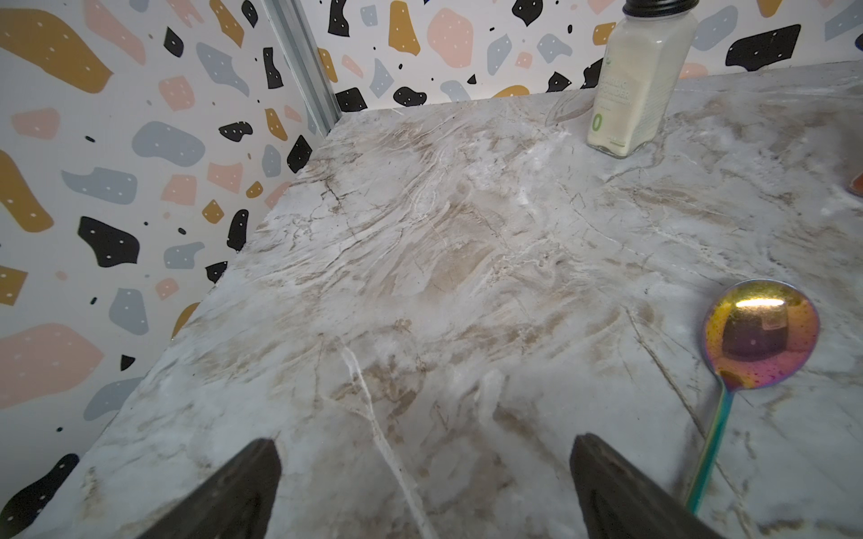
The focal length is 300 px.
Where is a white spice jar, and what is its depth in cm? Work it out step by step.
Position in the image: (639, 84)
Edge pixels: (603, 58), (675, 85)
Size in pixels = √((675 − 603)² + (85 − 58)²) = 77 px
Actual size ≈ 5.6 cm
Depth = focal length × actual size ÷ size in pixels = 300 × 5.6 ÷ 77 = 21.8 cm
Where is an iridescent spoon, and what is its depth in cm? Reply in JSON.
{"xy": [761, 336], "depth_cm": 14.5}
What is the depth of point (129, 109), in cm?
25.0
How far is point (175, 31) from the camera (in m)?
0.278
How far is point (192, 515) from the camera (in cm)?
6.5
